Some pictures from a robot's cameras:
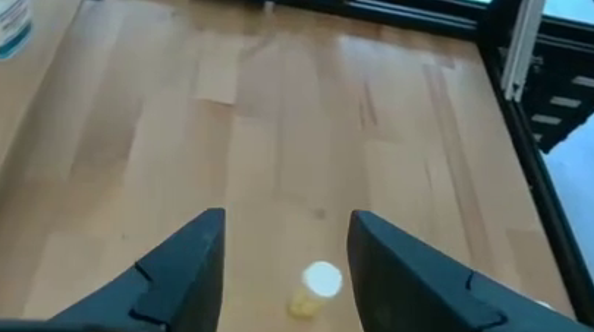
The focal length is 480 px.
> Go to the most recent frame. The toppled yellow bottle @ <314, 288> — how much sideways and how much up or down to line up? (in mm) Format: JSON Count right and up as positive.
{"right_mm": 38, "up_mm": -153}
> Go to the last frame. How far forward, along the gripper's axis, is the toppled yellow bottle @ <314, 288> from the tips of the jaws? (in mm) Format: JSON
{"estimate_mm": 188}
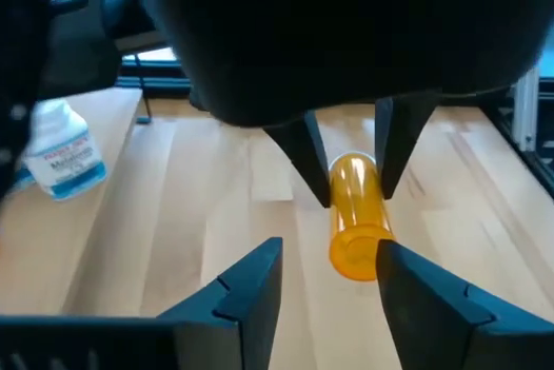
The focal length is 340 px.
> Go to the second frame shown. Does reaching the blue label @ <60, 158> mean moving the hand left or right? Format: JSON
{"estimate": "left"}
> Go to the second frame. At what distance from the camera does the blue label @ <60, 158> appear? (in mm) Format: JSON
{"estimate_mm": 271}
